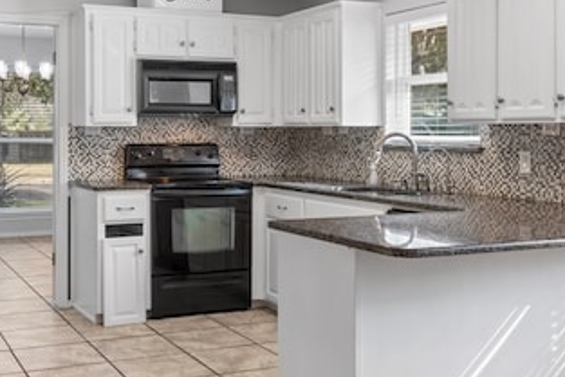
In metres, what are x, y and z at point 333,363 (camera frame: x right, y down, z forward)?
(0.17, 0.61, 2.84)

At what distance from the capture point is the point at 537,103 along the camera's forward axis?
379 cm

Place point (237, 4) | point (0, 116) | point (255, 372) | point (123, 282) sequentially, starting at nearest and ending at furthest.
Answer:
point (255, 372)
point (123, 282)
point (237, 4)
point (0, 116)

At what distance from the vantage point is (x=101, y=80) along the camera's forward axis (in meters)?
5.25

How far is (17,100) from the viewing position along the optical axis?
931cm

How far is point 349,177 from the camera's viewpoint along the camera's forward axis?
5737 millimetres

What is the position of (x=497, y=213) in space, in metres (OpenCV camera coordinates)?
(0.97, 0.11, 3.68)

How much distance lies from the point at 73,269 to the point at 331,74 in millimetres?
2293

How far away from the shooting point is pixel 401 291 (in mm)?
2822

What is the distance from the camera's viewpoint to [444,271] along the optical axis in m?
2.90

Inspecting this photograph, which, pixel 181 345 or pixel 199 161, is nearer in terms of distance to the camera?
pixel 181 345

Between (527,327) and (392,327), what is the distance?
606 mm

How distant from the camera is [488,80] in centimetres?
405

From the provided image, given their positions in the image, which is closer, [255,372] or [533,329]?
[533,329]

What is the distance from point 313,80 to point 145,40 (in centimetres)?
122

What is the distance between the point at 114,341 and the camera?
4.75 meters

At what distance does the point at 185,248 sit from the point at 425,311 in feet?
8.94

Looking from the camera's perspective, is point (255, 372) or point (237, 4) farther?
point (237, 4)

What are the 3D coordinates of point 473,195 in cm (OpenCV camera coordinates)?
(109, 3, 466)

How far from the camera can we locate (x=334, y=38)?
530 cm

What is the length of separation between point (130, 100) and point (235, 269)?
140cm

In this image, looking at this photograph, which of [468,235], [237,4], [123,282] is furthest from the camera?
[237,4]

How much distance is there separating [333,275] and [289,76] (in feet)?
10.6
